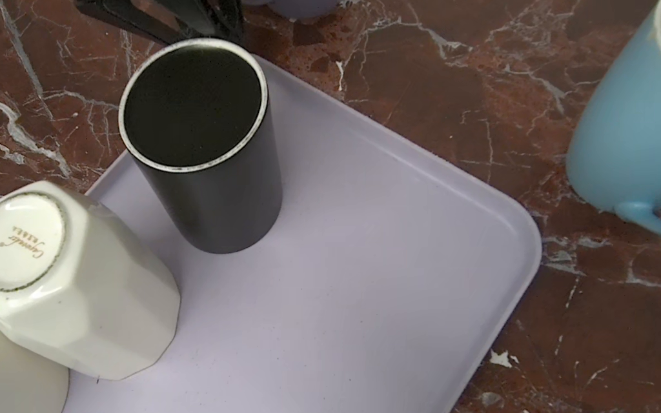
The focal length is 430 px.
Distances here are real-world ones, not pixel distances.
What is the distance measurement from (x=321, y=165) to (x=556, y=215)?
0.504ft

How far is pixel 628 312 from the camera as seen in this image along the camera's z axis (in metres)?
0.285

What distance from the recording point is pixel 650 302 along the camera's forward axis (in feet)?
0.945

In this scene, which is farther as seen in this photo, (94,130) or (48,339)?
(94,130)

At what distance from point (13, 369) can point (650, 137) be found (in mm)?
338

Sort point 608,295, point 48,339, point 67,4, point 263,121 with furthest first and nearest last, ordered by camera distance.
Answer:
point 67,4 → point 608,295 → point 263,121 → point 48,339

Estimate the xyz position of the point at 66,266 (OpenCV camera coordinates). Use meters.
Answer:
(-0.113, 0.023, 0.168)

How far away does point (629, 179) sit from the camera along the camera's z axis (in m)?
0.275

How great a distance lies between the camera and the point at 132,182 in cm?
31.1

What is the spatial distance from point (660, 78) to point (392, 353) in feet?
0.568

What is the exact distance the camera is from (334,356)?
0.262 m

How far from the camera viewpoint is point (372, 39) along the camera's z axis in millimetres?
379

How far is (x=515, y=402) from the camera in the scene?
10.17 inches

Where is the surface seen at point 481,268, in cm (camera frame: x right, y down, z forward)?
(9.0, 3.8, 28.9)

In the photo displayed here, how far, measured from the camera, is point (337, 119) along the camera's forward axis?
33.7cm

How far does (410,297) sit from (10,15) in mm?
440

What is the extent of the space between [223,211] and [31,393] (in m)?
0.144

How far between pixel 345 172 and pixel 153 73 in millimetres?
142

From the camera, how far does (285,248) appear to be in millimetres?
292

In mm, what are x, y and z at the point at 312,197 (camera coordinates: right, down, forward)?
(-15, -5, 310)

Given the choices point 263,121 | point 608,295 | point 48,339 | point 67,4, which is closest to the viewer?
point 48,339

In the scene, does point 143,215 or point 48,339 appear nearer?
point 48,339

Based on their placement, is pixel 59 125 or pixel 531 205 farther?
pixel 59 125
